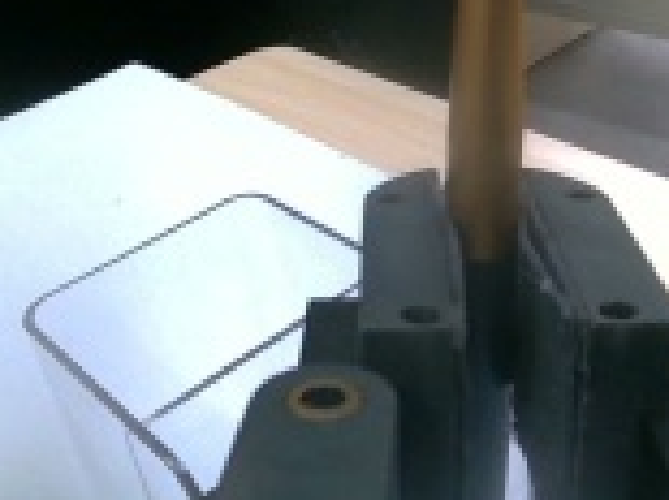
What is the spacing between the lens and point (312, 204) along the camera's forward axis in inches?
15.96

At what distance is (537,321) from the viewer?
87 millimetres

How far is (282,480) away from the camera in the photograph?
63 mm

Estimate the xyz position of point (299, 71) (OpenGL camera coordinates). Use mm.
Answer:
(-20, 111, -574)

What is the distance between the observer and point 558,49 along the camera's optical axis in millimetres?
2057

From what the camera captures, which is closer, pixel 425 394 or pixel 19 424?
pixel 425 394

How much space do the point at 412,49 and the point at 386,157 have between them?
0.970 metres

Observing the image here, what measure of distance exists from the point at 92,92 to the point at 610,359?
50.6cm

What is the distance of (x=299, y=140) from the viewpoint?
0.455 metres

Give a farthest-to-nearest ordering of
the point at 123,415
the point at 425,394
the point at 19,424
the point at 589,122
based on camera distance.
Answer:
1. the point at 589,122
2. the point at 19,424
3. the point at 123,415
4. the point at 425,394

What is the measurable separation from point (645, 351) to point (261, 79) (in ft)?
1.686

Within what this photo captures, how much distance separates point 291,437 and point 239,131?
0.415m

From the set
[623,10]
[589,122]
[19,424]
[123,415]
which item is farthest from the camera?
[589,122]

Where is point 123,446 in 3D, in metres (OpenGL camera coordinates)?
(-0.038, -0.035, -0.174)

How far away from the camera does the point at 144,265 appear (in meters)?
0.208

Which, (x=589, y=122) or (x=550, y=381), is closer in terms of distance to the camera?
(x=550, y=381)

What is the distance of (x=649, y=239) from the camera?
0.382 metres

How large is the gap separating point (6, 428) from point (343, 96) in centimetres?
28.4

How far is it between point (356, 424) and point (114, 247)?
1.127 ft

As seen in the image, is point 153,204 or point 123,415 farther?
point 153,204

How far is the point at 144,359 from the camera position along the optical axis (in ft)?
0.689

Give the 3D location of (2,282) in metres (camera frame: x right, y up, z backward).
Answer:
(-0.134, -0.012, -0.390)

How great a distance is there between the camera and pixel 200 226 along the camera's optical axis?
21.3 centimetres
